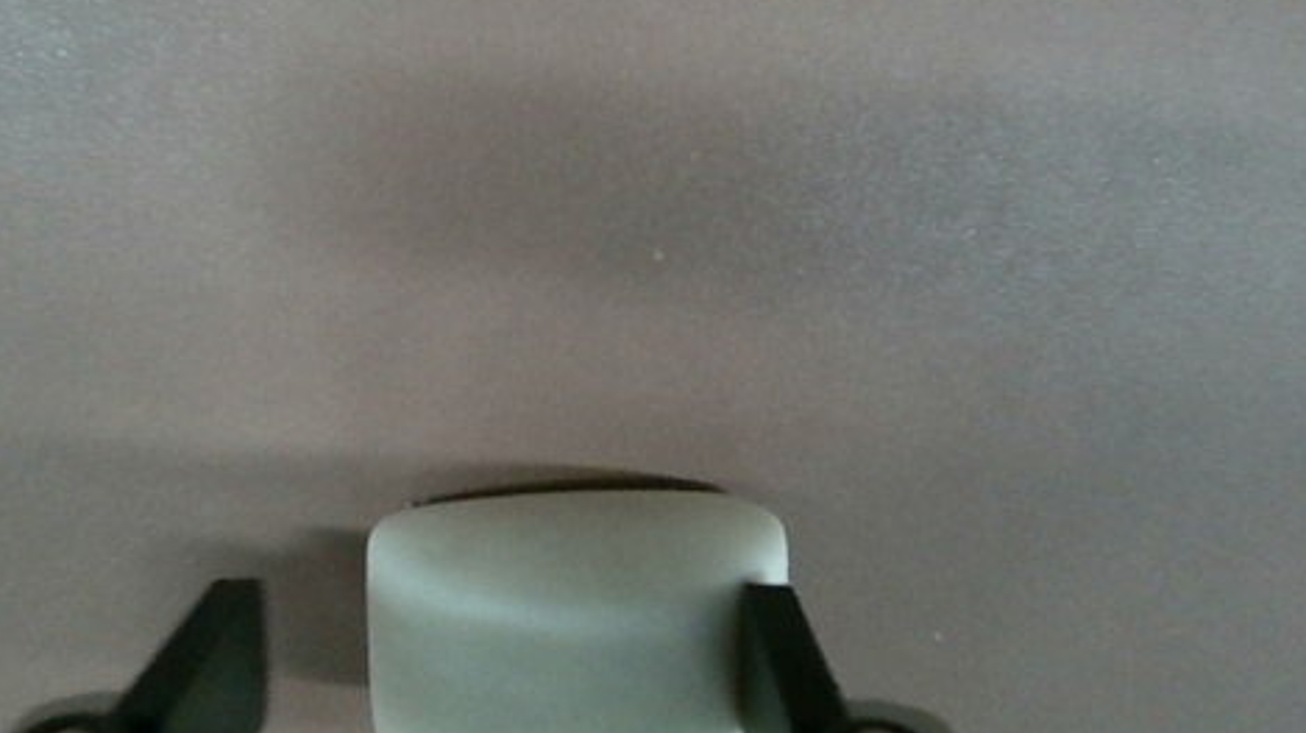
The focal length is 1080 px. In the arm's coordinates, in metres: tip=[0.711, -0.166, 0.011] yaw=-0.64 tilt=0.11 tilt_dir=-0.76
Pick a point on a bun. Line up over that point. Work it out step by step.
Bun: pixel (563, 656)
Where the gripper would land: (497, 668)
Error right in the image ≈ 0.008 m
Error up in the image ≈ 0.012 m
Image right, in the arm's axes = (cos(yaw), sin(yaw)) = (cos(-0.64), sin(-0.64)) = (0.802, -0.597)
Image up, in the arm's axes = (-sin(yaw), cos(yaw)) = (0.597, 0.802)
Move = error right × image right + error up × image up = 0.008 × (0.802, -0.597) + 0.012 × (0.597, 0.802) = (0.014, 0.005) m
Target = tip + move = (0.711, -0.166) + (0.014, 0.005) = (0.725, -0.161) m
Length of the move = √(0.014² + 0.005²) = 0.015 m
Lined up before the move (within 0.02 m)? 0.015 < 0.02, so yes
